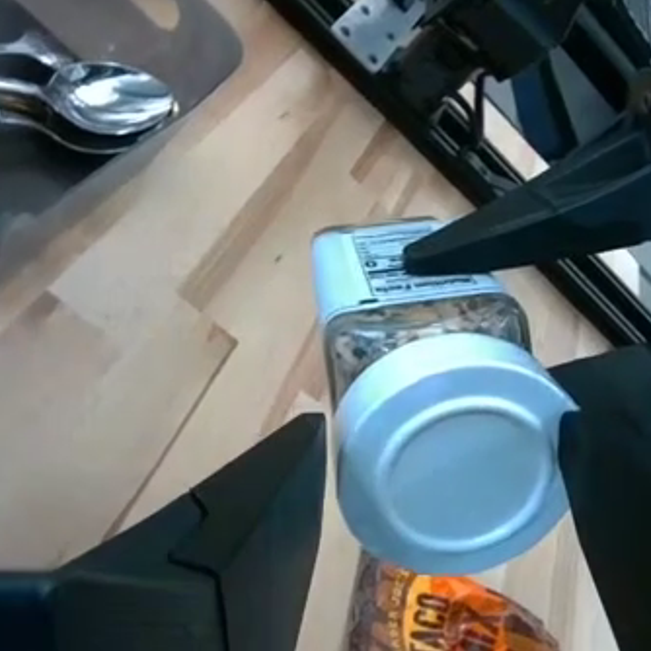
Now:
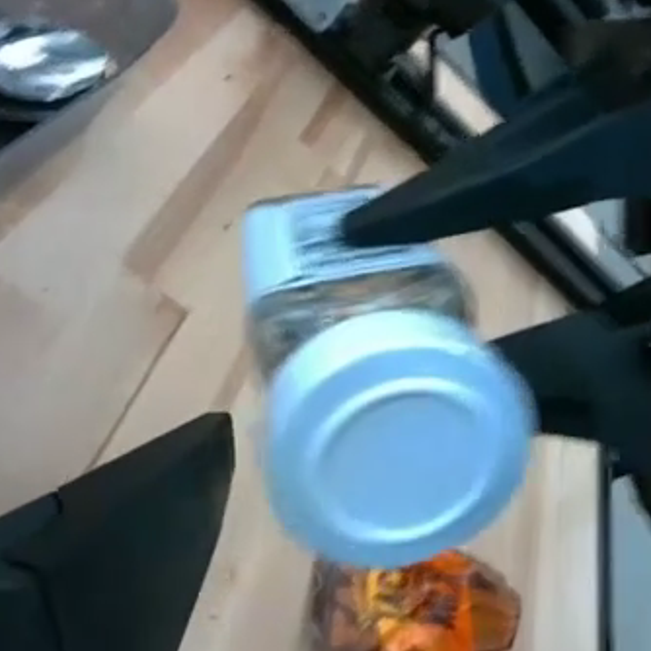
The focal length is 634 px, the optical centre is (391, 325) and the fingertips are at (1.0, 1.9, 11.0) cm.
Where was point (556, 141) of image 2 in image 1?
[615, 182]
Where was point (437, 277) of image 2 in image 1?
[496, 305]
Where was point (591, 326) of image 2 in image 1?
[640, 360]
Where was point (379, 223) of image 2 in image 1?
[440, 253]
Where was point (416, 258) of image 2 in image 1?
[476, 287]
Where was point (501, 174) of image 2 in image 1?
[561, 211]
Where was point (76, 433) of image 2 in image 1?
[130, 455]
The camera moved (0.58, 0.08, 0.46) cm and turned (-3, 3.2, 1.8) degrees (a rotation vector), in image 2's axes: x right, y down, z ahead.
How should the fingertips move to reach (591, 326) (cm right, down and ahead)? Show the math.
In image 1: (640, 360)
Lens distortion: small, but the shift is too small to rely on once the turn is undone
Depth ≈ 18.5 cm
Right of the camera = (x - centre x) * depth / focal length = (591 - 391) * 18.5 / 634 = 5.8 cm
Down from the camera = (y - centre y) * depth / focal length = (326 - 325) * 18.5 / 634 = 0.0 cm
Offset = (right, down, depth) - fingertips = (5.8, 0.0, 18.5) - (1.0, 1.9, 11.0) = (4.8, -1.9, 7.5) cm
Would the fingertips close on that exact spot? no
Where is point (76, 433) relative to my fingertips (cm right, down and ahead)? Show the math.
In image 1: (130, 455)
Lens distortion: small, but the shift is too small to rely on once the turn is undone
Depth ≈ 27.1 cm
Right of the camera ≈ -13.6 cm
Down from the camera ≈ 4.7 cm
Offset = (right, down, depth) - fingertips = (-13.6, 4.7, 27.1) - (1.0, 1.9, 11.0) = (-14.6, 2.8, 16.1) cm
Would the fingertips close on that exact spot? no
